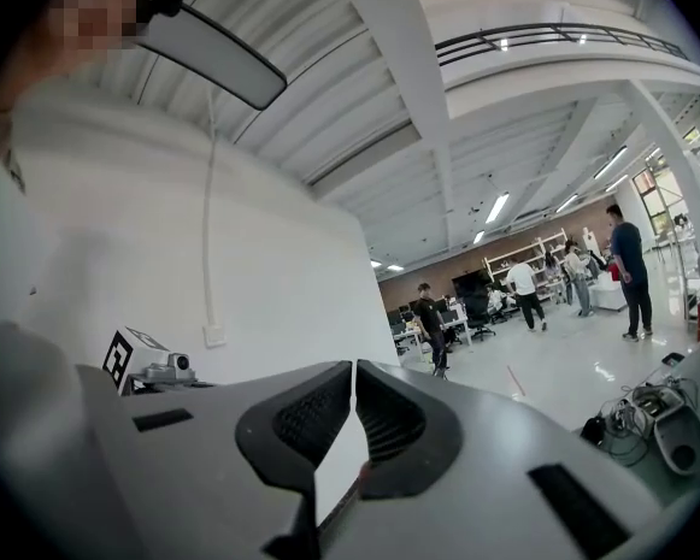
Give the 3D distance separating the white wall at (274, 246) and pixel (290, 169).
0.84 m
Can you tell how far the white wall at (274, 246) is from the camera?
1.13 m
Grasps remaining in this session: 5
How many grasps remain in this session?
5 grasps
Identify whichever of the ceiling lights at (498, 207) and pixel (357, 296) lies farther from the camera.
The ceiling lights at (498, 207)
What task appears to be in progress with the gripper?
Possibly holding a flat white item
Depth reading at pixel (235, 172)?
0.98 m
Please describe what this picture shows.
A wide-angle view over a gripper shows a spacious white-walled workspace with several people, desks, office chairs and shelves in the background.
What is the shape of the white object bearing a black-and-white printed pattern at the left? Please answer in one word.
Cube
